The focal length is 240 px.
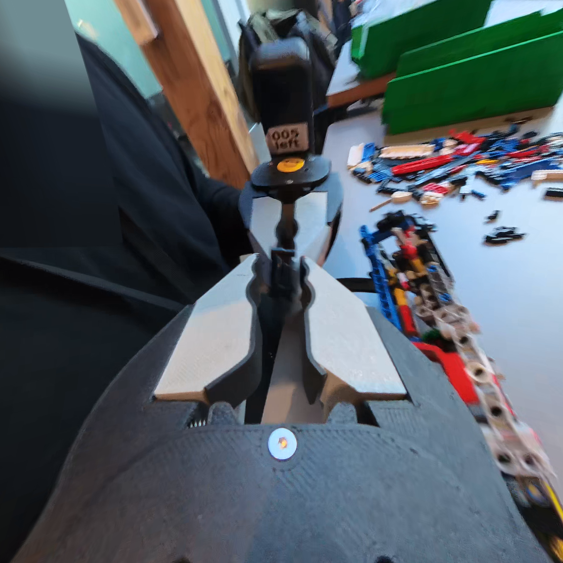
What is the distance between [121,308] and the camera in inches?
7.78

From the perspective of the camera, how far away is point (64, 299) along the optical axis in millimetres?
169

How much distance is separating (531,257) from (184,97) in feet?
3.31

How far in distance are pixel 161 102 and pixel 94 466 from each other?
3610 millimetres

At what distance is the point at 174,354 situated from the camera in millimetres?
73

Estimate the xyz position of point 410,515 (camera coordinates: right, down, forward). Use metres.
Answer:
(0.022, 0.040, 0.041)

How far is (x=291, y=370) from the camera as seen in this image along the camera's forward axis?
0.818 feet

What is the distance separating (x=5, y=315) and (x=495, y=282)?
0.40 meters

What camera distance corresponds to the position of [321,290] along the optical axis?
4.10 inches

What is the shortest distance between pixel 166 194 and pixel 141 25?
752mm

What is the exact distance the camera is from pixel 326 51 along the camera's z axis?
98.1cm

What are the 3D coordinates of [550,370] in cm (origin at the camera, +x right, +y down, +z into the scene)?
(20.8, 6.9, 18.3)

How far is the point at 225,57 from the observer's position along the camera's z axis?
11.777 ft

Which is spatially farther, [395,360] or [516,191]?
[516,191]

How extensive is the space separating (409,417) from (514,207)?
0.37 metres

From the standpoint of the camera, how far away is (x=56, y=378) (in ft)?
0.50

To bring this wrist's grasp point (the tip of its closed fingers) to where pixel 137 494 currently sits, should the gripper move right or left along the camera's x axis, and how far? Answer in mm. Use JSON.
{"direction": "left", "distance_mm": 26}

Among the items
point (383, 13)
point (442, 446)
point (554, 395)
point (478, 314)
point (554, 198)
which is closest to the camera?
point (442, 446)

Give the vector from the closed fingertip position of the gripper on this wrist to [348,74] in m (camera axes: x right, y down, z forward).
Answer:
(0.219, -0.664, 0.621)

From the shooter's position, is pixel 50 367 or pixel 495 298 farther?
pixel 495 298

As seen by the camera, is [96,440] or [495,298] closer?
[96,440]

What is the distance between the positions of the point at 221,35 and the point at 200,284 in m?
4.94

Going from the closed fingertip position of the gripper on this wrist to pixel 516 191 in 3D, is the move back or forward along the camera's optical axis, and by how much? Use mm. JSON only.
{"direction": "forward", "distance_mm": 158}

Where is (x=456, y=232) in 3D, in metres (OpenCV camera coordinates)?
(0.222, -0.063, 0.299)

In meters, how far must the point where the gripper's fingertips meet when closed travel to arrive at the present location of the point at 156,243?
0.15

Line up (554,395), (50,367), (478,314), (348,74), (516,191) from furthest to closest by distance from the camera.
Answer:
(348,74) > (516,191) > (478,314) > (554,395) > (50,367)

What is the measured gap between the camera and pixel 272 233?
0.579 ft
